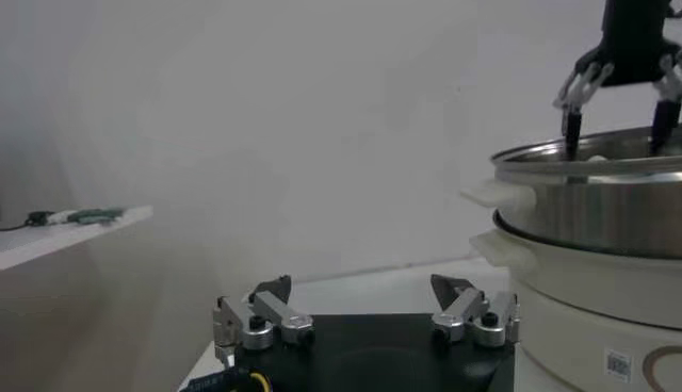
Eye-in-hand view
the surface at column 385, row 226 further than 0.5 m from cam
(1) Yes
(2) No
1

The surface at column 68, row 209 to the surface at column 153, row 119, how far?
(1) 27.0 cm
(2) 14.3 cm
1

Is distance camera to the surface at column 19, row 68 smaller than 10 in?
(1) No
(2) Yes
1

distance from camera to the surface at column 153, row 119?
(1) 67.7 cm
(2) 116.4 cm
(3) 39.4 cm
1

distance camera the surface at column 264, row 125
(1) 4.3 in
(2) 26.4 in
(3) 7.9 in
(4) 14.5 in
2

